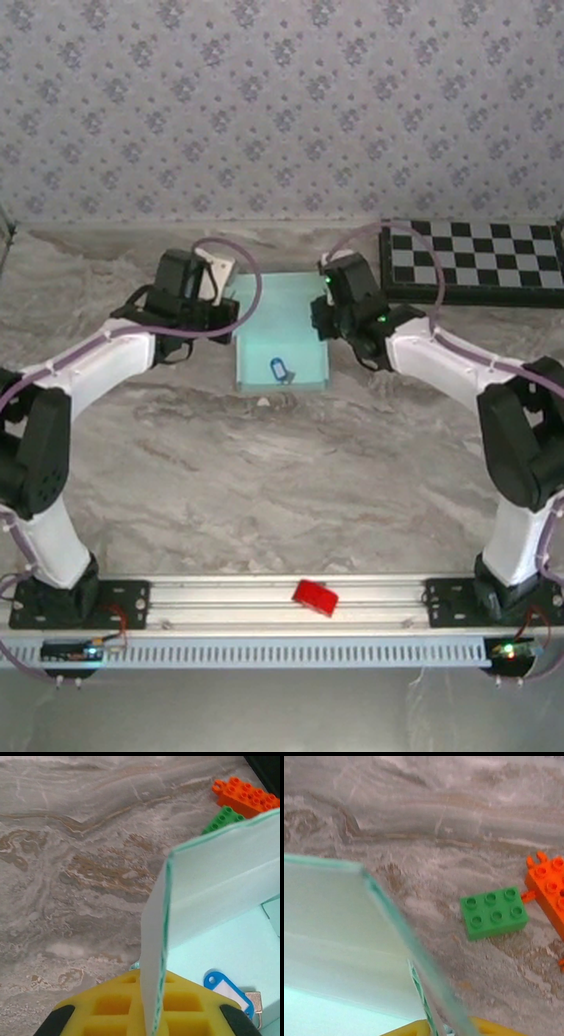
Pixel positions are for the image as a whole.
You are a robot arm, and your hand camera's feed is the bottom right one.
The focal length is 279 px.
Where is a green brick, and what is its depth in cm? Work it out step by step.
Pixel: (494, 912)
Edge pixels: (464, 919), (524, 906)
Size in pixels = √((524 - 464)² + (919 - 906)²) = 61 px
True size ≈ 4.8 cm
Distance = focal length × true size / size in pixels = 279 × 4.8 / 61 = 22.0 cm
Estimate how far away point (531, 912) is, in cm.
23.8
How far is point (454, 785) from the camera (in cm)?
29.9
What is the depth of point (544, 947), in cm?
22.5
